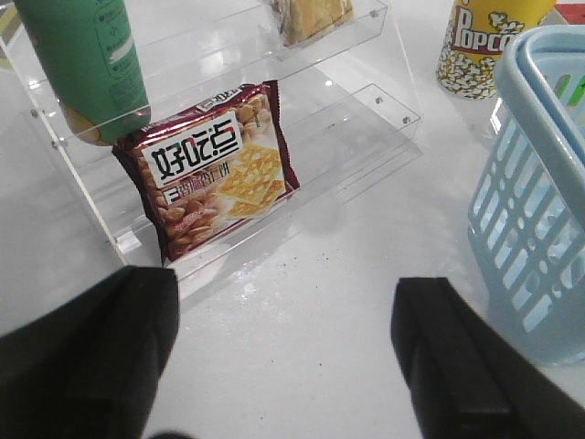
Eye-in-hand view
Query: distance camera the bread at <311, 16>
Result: Approximately 0.429 metres
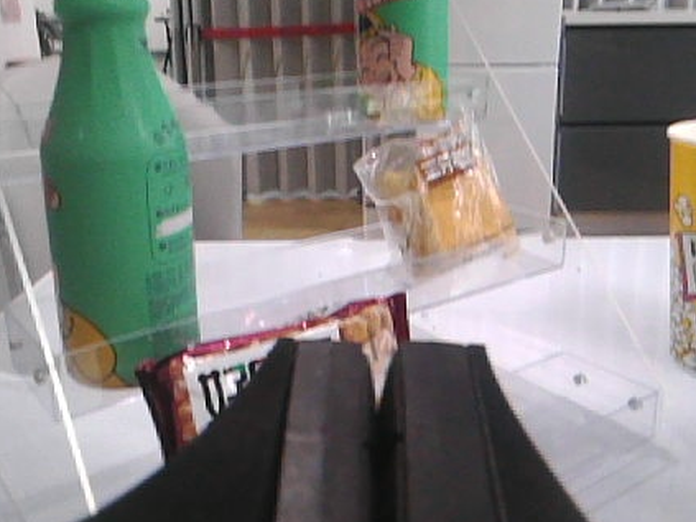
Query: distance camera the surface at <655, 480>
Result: Approximately 0.482 metres
